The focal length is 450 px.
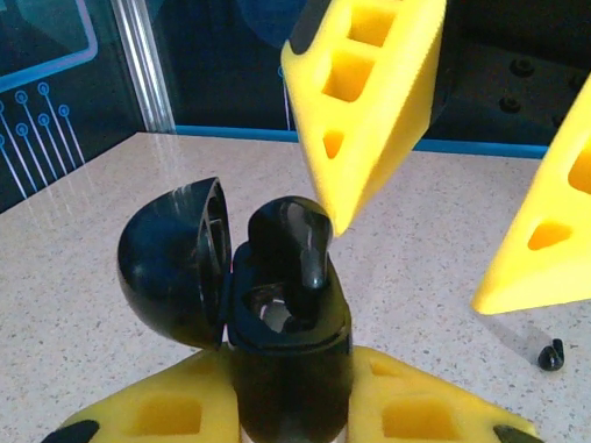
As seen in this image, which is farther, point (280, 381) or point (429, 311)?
point (429, 311)

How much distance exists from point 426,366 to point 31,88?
606 millimetres

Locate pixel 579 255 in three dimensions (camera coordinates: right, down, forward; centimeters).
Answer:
(4.5, 0.5, 7.2)

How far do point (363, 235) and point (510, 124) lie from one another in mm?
299

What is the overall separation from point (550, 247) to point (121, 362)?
0.343m

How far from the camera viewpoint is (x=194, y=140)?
0.735 meters

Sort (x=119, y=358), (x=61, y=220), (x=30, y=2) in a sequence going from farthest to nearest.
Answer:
(x=30, y=2) > (x=61, y=220) > (x=119, y=358)

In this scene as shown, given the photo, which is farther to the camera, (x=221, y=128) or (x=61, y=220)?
(x=221, y=128)

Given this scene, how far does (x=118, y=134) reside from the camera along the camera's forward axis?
0.756 m

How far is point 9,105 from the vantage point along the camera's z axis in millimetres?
579

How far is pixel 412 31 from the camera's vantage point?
89 mm

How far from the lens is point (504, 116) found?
603 mm

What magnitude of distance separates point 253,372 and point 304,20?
2.90 inches

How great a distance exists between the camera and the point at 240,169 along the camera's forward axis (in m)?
0.621

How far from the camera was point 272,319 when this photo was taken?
0.247 ft

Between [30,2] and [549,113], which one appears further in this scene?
[30,2]

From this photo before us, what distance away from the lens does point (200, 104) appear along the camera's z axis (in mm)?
788

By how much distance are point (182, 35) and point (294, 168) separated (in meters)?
0.321

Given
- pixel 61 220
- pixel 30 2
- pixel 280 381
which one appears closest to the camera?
pixel 280 381

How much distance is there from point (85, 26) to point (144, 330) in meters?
0.523

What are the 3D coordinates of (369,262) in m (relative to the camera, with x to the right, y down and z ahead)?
(0.068, 0.038, 0.422)

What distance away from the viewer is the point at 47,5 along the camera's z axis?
60.8cm

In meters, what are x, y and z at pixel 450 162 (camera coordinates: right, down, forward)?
(0.196, -0.075, 0.573)
